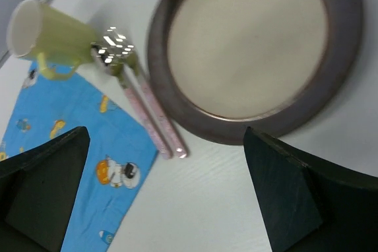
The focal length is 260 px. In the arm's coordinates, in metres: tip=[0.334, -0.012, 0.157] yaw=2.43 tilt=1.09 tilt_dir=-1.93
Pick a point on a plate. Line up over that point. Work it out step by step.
Plate: at (246, 38)
Spot straight below the gripper: (248, 131)
Gap right in the picture ≈ 0.003 m
Gap up in the picture ≈ 0.104 m
Picture right, in the arm's axes = (cos(yaw), sin(yaw)) = (cos(2.43), sin(2.43)) = (-0.757, 0.653)
Picture up, in the arm's axes = (-sin(yaw), cos(yaw)) = (-0.653, -0.757)
Move = gap right × picture right + gap up × picture up = 0.003 × (-0.757, 0.653) + 0.104 × (-0.653, -0.757) = (-0.070, -0.077) m
Goal = tip + move = (0.334, -0.012) + (-0.070, -0.077) = (0.264, -0.089) m
Distance to move = √((-0.070)² + (-0.077)²) = 0.104 m
Already lined up (within 0.02 m)? 0.104 ≥ 0.02, so no
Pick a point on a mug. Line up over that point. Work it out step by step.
Mug: at (55, 38)
Spot straight below the gripper: (248, 131)
Gap right in the picture ≈ -0.226 m
Gap up in the picture ≈ 0.126 m
Picture right, in the arm's axes = (cos(yaw), sin(yaw)) = (cos(2.43), sin(2.43)) = (-0.757, 0.653)
Picture up, in the arm's axes = (-sin(yaw), cos(yaw)) = (-0.653, -0.757)
Move = gap right × picture right + gap up × picture up = -0.226 × (-0.757, 0.653) + 0.126 × (-0.653, -0.757) = (0.089, -0.243) m
Goal = tip + move = (0.334, -0.012) + (0.089, -0.243) = (0.423, -0.255) m
Distance to move = √(0.089² + (-0.243)²) = 0.259 m
Already lined up (within 0.02 m)? 0.259 ≥ 0.02, so no
